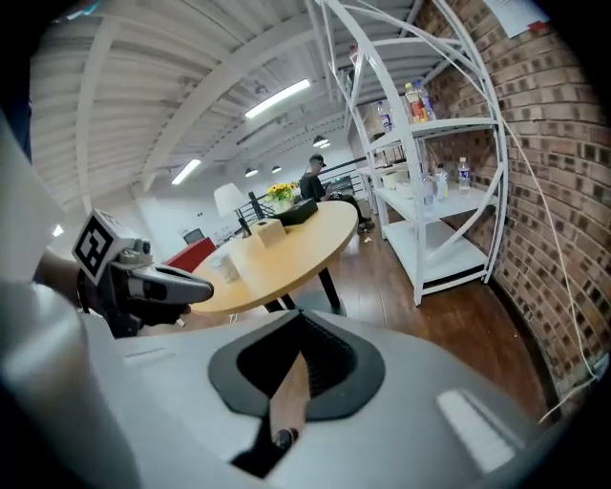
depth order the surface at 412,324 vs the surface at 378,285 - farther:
The surface at 378,285.
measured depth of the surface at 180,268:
156.6 cm.
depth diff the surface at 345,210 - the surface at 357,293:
-42.6 cm.
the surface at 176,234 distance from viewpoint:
352.0 cm.
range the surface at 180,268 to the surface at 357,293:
212.9 cm.
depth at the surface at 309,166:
166.2 cm.
